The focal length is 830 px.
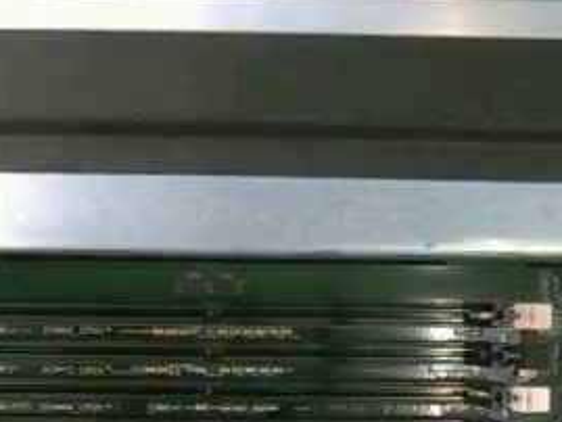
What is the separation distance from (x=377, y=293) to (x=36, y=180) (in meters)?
0.167

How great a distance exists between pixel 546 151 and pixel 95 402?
0.161 metres

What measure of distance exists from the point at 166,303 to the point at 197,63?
152 mm

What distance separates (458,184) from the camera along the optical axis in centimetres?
7.7

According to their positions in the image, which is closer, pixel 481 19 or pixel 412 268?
pixel 412 268

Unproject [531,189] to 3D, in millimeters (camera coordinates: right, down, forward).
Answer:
(22, -2, 78)

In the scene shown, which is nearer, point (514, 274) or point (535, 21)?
point (514, 274)

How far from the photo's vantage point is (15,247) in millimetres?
69

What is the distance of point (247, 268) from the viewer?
224 millimetres

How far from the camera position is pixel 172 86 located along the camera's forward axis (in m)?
0.072

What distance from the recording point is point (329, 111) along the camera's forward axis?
0.075 meters

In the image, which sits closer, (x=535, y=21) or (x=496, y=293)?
(x=496, y=293)

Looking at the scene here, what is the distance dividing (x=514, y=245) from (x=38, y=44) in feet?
0.148

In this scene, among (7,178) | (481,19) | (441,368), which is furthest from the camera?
(481,19)

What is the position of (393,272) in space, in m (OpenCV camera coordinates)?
(0.029, 0.017, 0.230)

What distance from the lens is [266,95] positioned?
0.074 metres

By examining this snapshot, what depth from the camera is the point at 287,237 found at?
0.242ft

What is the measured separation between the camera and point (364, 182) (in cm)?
7.5

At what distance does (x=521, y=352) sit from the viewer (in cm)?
22.0

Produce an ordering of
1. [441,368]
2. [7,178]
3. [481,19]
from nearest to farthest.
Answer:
[7,178] < [441,368] < [481,19]

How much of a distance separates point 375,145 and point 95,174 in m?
0.024

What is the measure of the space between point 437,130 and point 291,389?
15.5 centimetres

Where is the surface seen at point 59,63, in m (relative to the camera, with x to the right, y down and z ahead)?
(-0.019, -0.013, 0.071)
